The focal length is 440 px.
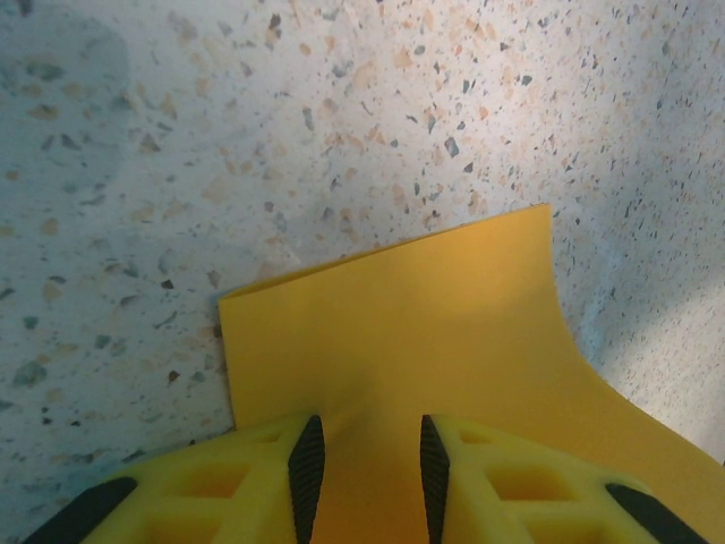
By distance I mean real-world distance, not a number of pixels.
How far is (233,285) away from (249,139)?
2.3 cm

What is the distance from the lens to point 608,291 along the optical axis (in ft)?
0.545

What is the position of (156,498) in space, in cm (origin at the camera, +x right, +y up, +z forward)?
(-2.7, -3.0, 5.8)

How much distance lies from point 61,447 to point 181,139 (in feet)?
0.157

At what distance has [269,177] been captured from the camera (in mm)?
72

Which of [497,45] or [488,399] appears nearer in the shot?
[497,45]

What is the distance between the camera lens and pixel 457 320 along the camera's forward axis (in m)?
0.111

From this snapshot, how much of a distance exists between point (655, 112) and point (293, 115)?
139 mm

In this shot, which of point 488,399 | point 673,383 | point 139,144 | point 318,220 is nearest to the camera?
point 139,144

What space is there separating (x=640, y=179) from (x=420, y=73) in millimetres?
114

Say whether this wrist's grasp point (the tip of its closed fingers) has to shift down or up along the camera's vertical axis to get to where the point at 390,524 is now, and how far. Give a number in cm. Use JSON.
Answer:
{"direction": "down", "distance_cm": 3.0}

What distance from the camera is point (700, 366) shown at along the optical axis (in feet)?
0.959

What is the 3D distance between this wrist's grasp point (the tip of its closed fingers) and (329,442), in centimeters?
1.0

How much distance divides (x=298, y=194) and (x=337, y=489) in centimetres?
6.8

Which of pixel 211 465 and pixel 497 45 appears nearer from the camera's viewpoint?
pixel 211 465

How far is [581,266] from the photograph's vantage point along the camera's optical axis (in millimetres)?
147

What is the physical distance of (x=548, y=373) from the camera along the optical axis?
0.489 ft

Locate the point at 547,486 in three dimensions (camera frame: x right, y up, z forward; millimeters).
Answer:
(28, -32, 66)

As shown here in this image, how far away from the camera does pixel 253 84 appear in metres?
0.066

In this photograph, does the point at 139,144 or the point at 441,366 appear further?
the point at 441,366

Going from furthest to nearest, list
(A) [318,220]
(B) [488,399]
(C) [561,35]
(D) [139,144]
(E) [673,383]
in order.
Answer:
1. (E) [673,383]
2. (B) [488,399]
3. (C) [561,35]
4. (A) [318,220]
5. (D) [139,144]

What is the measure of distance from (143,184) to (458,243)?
0.224 feet

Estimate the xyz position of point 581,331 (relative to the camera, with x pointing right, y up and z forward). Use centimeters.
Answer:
(8.1, -2.2, 16.1)

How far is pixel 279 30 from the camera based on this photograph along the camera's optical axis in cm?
6.6

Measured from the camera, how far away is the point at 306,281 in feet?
0.266

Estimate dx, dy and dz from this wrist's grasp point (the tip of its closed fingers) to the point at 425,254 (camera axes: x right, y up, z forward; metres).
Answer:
(0.013, 0.038, 0.005)

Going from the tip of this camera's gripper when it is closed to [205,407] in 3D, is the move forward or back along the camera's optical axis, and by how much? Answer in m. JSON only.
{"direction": "back", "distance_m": 0.017}
